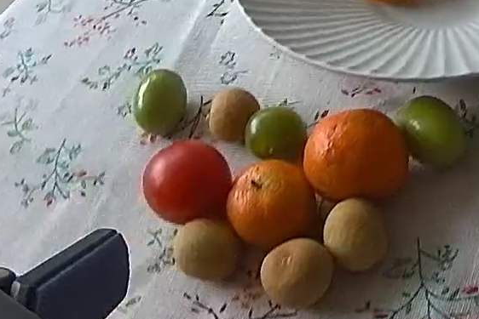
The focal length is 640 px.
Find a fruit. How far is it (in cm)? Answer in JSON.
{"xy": [358, 151], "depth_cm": 23.7}
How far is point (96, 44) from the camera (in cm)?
37.6
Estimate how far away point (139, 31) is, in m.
0.376
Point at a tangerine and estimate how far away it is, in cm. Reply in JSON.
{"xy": [273, 205], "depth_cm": 23.7}
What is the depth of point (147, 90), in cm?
30.3
